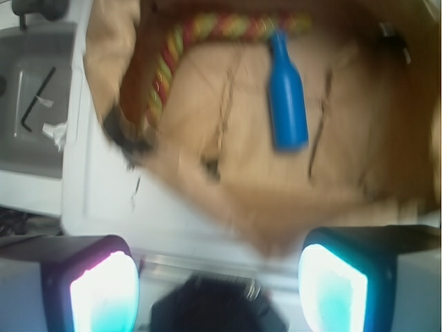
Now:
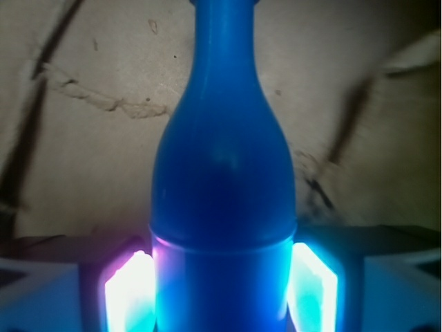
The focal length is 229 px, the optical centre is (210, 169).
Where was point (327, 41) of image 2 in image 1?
[325, 58]
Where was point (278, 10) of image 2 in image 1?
[307, 53]
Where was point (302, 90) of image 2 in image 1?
[321, 76]
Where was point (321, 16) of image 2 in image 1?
[321, 51]
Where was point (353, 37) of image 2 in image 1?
[333, 54]
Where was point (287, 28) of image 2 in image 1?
[311, 58]
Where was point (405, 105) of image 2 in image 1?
[358, 71]
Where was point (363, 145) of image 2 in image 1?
[347, 88]
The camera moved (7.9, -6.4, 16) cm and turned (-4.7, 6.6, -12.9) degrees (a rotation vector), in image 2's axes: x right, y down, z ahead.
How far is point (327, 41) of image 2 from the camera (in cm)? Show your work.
Match in image 1: (325, 58)
Lens distortion: too large to triangulate
Estimated depth: about 7.5 cm
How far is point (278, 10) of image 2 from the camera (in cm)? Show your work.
Match in image 1: (307, 53)
Lens distortion: too large to triangulate
Estimated depth: about 7.4 cm
